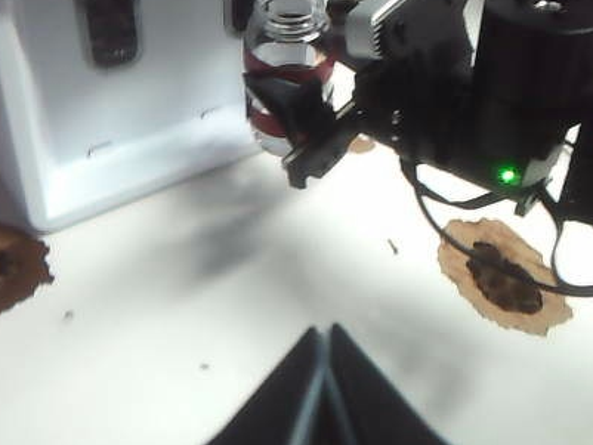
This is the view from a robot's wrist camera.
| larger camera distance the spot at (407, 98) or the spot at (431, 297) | The spot at (431, 297) |
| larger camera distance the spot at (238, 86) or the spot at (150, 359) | The spot at (238, 86) |
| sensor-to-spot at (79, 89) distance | 49.7 cm |
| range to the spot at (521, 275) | 52.8 cm |
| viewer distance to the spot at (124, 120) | 54.6 cm |
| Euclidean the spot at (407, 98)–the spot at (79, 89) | 26.1 cm |
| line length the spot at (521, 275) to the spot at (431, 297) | 8.0 cm |
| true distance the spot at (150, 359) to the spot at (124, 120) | 20.1 cm |
